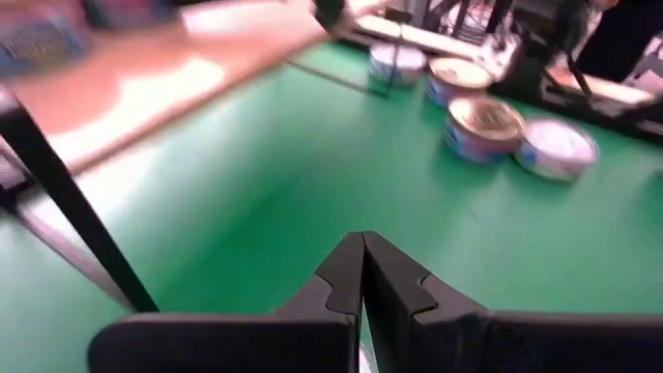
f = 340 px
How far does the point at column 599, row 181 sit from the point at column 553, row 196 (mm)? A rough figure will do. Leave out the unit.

73

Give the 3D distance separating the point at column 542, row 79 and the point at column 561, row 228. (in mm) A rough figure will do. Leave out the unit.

266

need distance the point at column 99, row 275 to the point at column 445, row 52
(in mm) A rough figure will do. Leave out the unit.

610

